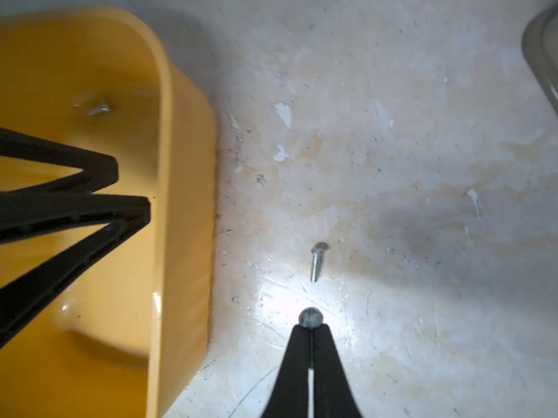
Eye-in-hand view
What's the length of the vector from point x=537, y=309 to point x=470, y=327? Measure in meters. It's about 0.041 m.
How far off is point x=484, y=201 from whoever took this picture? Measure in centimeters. Roughly 14.1 cm.
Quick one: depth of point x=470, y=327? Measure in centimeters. Looks like 14.4 cm.
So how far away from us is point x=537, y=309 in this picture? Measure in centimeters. Approximately 13.4 cm.
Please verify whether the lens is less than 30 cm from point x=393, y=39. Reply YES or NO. YES
